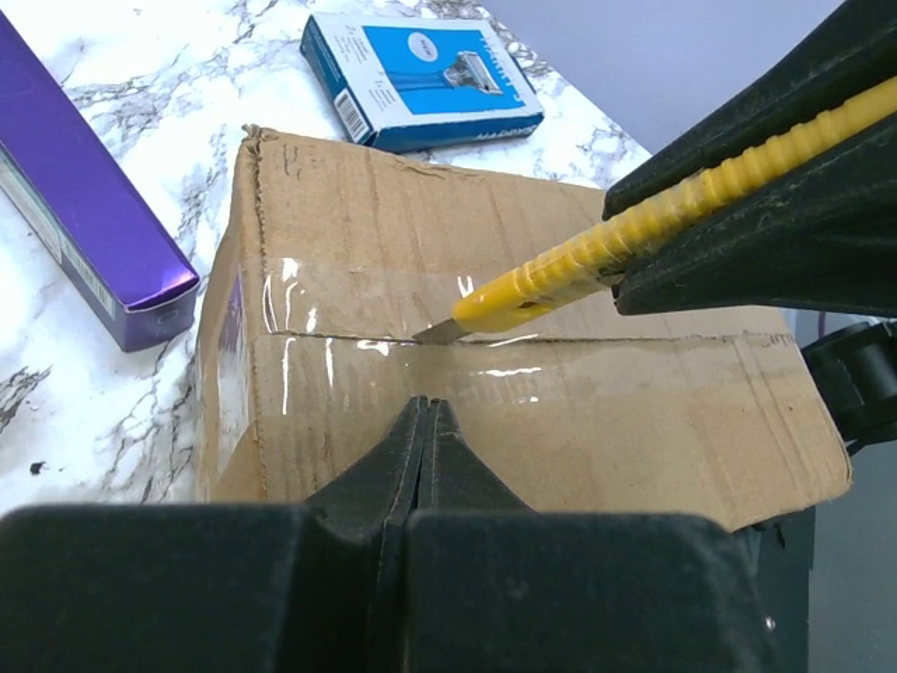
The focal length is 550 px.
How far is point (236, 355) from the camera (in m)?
0.146
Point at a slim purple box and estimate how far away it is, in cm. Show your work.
Position in the image: (60, 175)
Edge pixels: (28, 219), (111, 157)
Size in the image = sqrt((111 - 28)**2 + (219 - 157)**2) = 104 px
Real size ~ 5.4 cm
Distance = focal length * real size / size in the image = 550 * 5.4 / 104 = 28.6 cm
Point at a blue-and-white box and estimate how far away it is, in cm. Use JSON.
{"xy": [409, 83], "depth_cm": 44.1}
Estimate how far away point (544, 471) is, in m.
0.162
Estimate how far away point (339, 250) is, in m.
0.161
